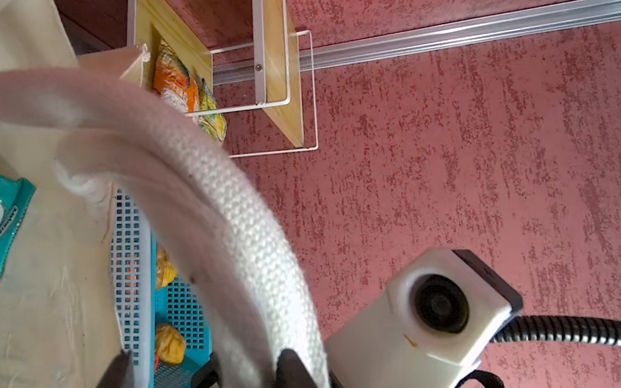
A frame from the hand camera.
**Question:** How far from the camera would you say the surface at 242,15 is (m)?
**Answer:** 0.643 m.

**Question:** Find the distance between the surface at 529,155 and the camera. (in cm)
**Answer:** 82.1 cm.

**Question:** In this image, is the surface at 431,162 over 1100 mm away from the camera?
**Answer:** No.

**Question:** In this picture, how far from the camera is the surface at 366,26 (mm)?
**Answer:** 767 mm.

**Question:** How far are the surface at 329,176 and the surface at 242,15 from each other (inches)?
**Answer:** 13.9 in.

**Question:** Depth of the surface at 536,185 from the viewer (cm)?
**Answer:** 81.8 cm.

